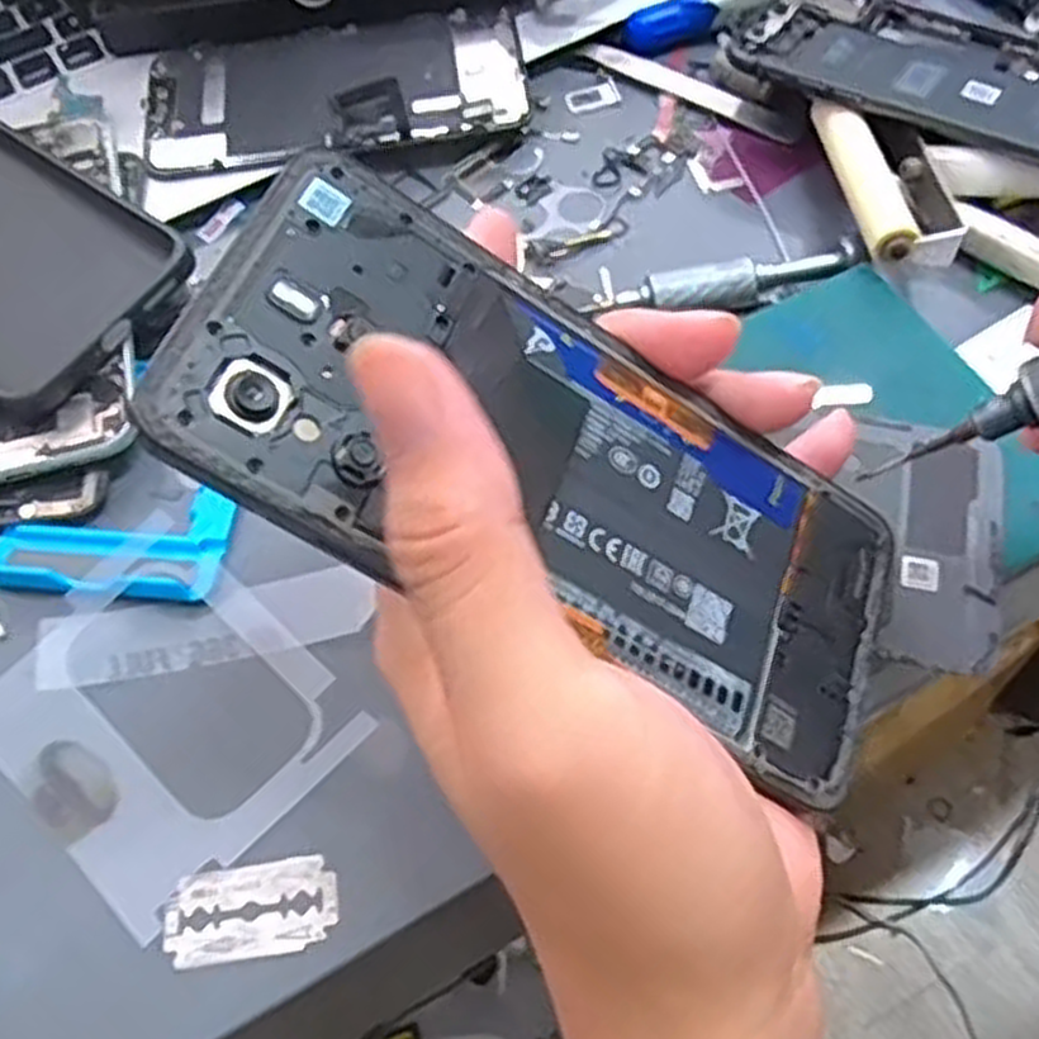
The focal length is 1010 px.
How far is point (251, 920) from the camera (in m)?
0.25
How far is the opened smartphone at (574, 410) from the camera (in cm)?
20.9
